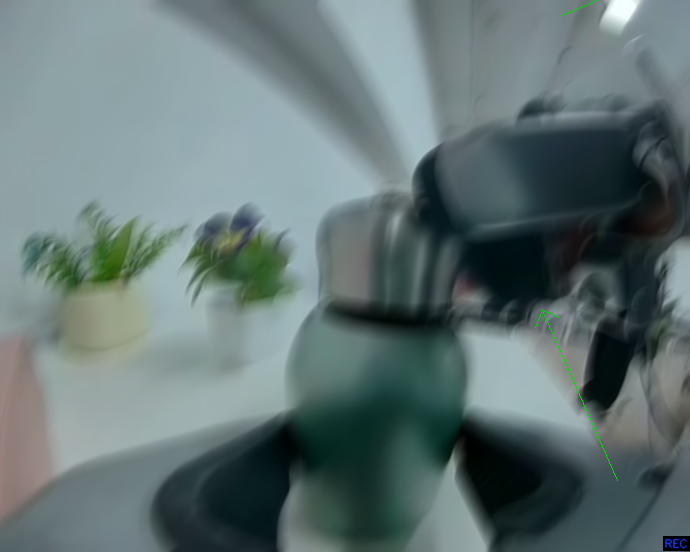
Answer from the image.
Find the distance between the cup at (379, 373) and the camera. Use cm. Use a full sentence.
From the lens, the cup at (379, 373) is about 5 centimetres away.

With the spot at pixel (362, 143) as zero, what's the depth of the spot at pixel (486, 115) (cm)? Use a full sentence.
The camera's distance to the spot at pixel (486, 115) is greater than its distance to the spot at pixel (362, 143) by 168 centimetres.

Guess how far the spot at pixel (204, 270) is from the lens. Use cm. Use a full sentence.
The spot at pixel (204, 270) has a depth from the camera of 20 centimetres.

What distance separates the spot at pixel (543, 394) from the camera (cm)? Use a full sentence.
The spot at pixel (543, 394) sits 17 centimetres from the camera.

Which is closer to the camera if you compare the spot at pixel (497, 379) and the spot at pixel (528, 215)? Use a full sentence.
Of the two, the spot at pixel (497, 379) and the spot at pixel (528, 215), the one nearest the camera is the spot at pixel (528, 215).

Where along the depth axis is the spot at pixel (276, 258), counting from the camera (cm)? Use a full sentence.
In camera coordinates, the spot at pixel (276, 258) has a depth of 21 centimetres.

